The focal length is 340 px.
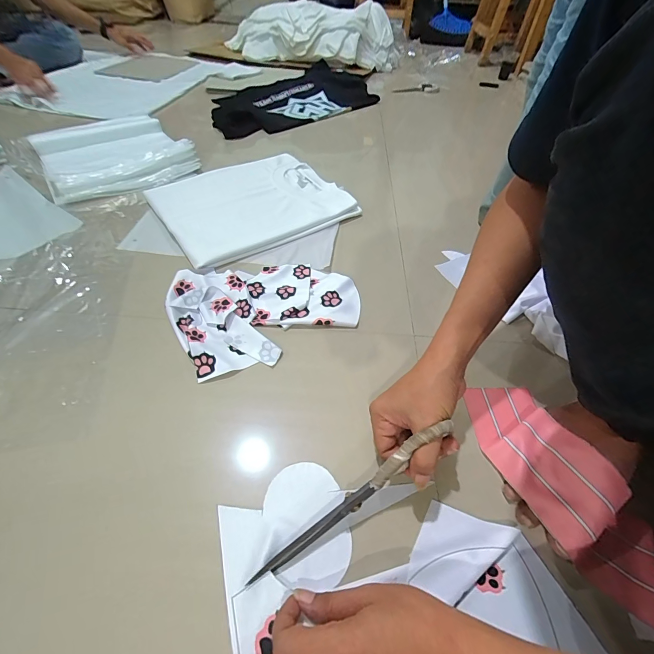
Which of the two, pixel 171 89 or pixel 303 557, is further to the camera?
pixel 171 89

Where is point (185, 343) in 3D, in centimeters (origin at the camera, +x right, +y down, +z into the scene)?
(-20.3, 2.3, 48.6)

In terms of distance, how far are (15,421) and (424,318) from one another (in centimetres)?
56.9

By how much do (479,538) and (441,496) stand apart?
0.050 metres

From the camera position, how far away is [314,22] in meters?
1.382

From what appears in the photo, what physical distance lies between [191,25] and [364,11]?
2.961 ft

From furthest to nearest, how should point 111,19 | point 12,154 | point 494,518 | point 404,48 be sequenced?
point 404,48 > point 111,19 > point 12,154 > point 494,518

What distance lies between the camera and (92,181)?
27.75 inches

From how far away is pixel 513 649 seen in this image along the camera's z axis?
0.229 m

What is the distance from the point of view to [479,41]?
1793mm

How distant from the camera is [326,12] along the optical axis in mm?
1338

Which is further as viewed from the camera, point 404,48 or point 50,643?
point 404,48

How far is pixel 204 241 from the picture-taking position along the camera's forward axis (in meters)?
0.604

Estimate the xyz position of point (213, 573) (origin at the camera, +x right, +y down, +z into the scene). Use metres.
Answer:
(-0.150, 0.327, 0.449)

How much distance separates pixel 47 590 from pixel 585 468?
595 mm

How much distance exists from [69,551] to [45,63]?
144.9cm

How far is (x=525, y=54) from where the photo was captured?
1501mm

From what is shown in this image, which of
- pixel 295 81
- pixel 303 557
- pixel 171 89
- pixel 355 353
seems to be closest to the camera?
pixel 303 557

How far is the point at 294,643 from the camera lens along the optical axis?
0.254 metres

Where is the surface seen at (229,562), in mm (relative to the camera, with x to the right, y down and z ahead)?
(-95, 229, 329)

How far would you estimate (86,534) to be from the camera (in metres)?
0.405

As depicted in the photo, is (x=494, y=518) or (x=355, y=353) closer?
(x=494, y=518)

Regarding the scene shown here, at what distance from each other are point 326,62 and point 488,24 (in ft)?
3.347
